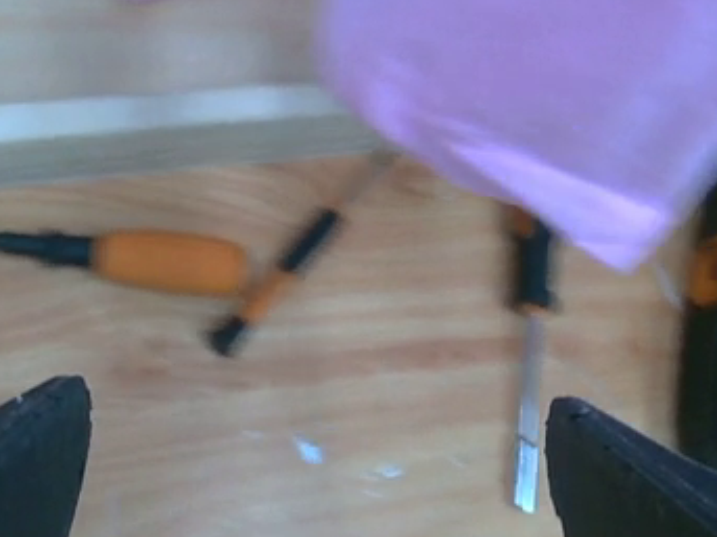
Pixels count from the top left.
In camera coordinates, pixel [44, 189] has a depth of 350 mm.
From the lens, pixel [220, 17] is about 409 mm away.
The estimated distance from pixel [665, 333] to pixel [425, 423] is 176 mm.
